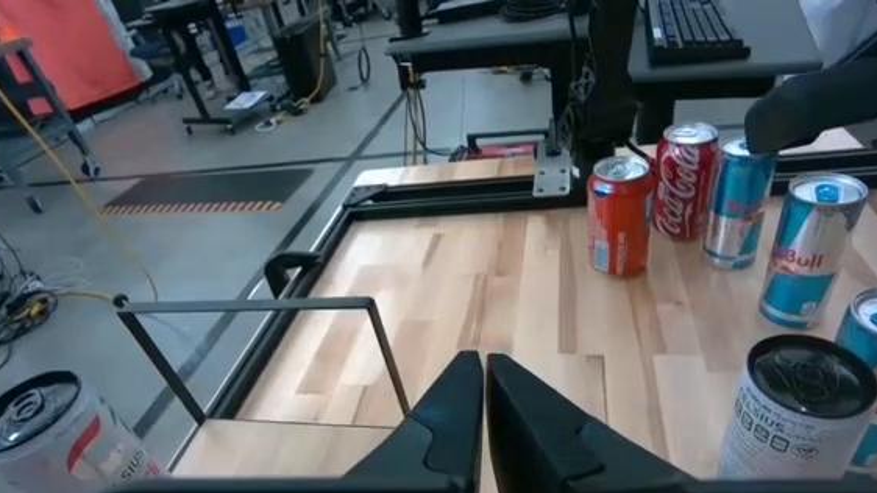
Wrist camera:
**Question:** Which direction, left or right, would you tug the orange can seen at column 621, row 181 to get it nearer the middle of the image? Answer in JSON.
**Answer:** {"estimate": "left"}

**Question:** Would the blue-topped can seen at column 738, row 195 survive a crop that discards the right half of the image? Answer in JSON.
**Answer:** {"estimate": "no"}

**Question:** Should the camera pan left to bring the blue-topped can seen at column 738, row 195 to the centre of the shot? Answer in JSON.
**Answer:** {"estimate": "no"}

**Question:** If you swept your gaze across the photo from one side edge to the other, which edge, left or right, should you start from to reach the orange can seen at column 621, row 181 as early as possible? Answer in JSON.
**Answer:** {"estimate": "right"}

